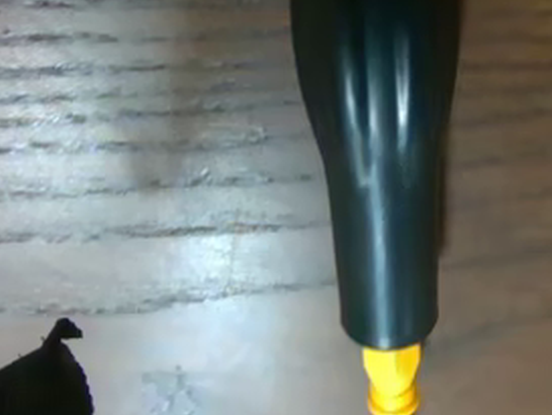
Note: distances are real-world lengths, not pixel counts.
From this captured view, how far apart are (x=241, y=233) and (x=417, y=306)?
3.5 centimetres

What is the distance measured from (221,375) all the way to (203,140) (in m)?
0.055

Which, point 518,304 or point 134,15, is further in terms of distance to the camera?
point 518,304

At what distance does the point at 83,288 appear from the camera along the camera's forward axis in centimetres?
13.4

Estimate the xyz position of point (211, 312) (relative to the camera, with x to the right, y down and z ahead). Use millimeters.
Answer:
(-12, 20, 135)

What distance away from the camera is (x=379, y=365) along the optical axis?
4.74 inches

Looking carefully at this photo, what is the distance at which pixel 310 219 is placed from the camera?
0.399 ft

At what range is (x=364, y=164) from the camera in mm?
95

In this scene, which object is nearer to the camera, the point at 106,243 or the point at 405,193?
the point at 405,193

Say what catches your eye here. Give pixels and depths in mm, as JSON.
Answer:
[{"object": "faint sheen", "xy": [189, 252], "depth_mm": 127}]

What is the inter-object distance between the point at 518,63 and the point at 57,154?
7.9cm

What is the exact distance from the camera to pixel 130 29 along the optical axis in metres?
0.105

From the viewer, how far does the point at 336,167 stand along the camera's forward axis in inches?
3.88

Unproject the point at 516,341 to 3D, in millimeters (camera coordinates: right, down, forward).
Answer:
(51, 28, 134)

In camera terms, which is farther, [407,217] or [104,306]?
[104,306]

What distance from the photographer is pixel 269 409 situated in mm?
149

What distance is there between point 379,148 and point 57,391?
5.5 centimetres

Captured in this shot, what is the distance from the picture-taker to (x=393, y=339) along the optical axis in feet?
0.373
